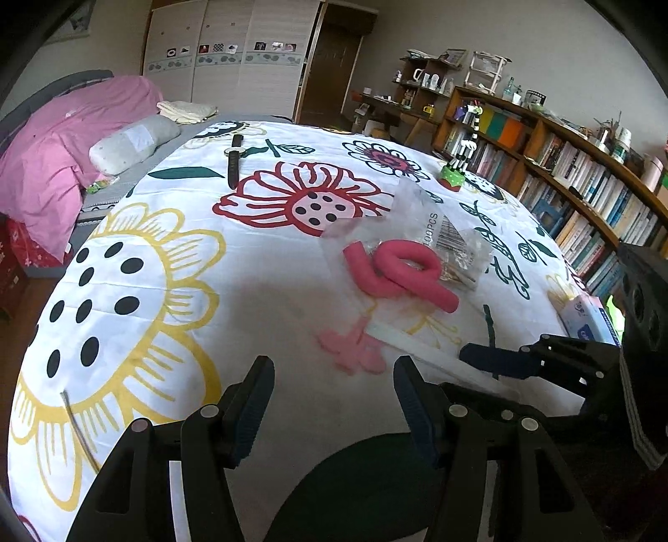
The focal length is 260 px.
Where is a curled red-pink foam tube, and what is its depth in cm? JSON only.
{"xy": [400, 273], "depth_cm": 16.9}
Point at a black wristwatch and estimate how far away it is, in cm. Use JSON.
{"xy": [234, 160], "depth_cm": 25.2}
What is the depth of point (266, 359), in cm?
10.9
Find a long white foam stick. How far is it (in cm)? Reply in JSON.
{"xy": [413, 340], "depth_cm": 16.8}
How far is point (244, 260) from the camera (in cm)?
17.9
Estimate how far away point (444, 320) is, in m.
0.186
